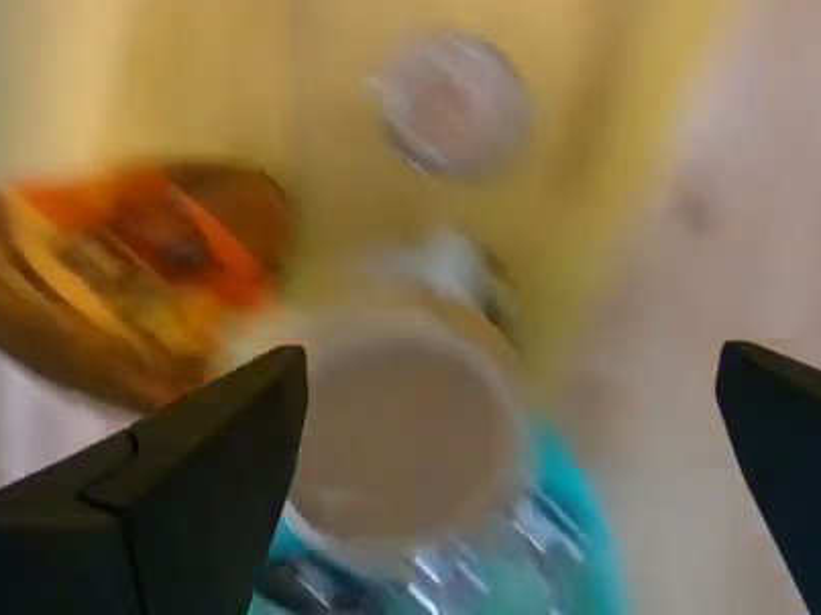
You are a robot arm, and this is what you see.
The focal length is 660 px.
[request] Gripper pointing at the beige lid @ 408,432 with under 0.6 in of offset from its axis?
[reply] no
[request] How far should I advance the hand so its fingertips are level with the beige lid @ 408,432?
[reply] Along the tool axis, the beige lid @ 408,432 sits beyond the tool tip by 0.6 in.
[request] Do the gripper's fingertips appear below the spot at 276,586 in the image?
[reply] No.
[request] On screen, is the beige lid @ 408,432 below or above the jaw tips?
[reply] In the shot, the beige lid @ 408,432 is below the jaw tips.
